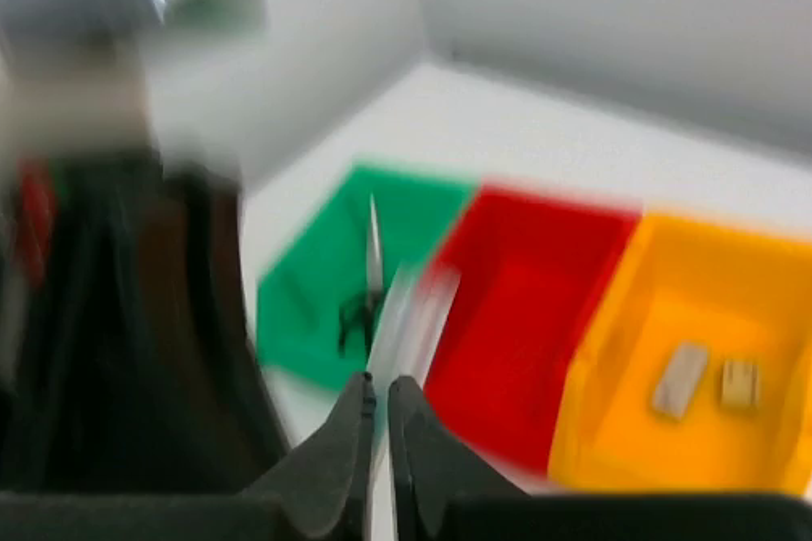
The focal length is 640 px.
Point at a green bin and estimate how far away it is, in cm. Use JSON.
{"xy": [312, 280], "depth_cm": 51.5}
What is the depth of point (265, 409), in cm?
16.9
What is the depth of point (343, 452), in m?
0.095
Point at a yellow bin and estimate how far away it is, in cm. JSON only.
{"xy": [707, 385], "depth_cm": 40.2}
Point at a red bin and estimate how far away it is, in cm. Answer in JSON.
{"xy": [538, 304], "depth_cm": 48.3}
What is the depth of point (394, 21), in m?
0.839
